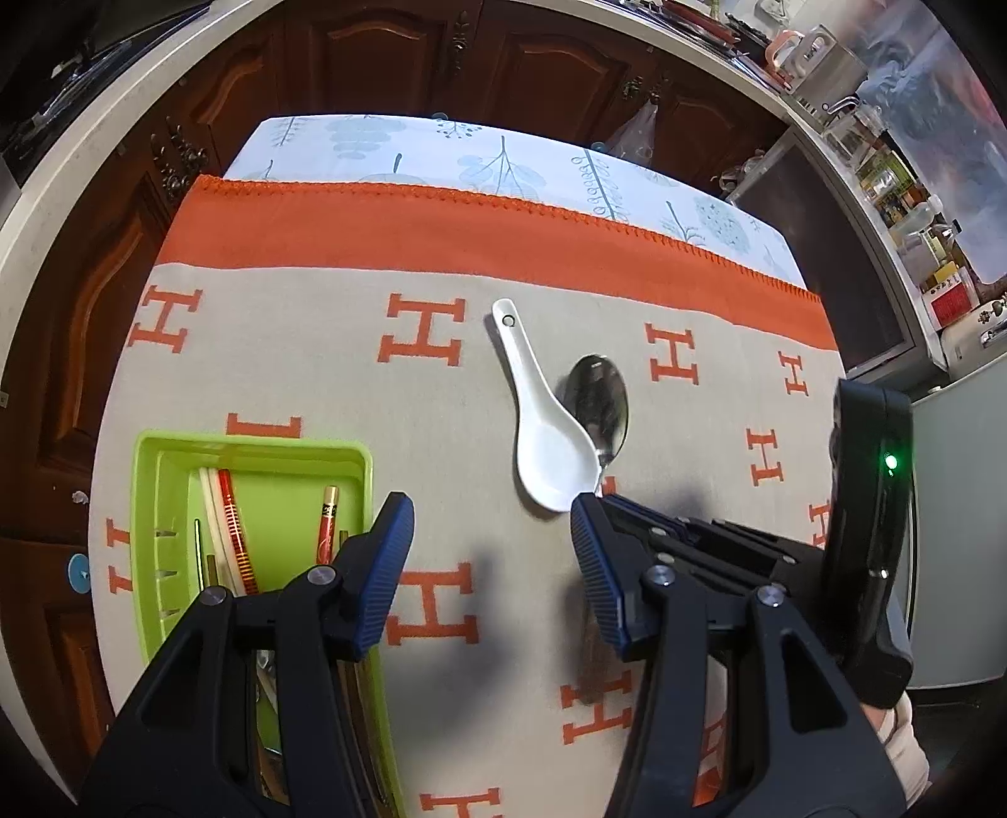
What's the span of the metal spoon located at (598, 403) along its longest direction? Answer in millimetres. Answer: 52 mm end to end.
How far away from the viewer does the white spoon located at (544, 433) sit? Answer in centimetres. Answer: Looks like 20.9 cm.
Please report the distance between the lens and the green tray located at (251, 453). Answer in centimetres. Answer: Its depth is about 14.5 cm.
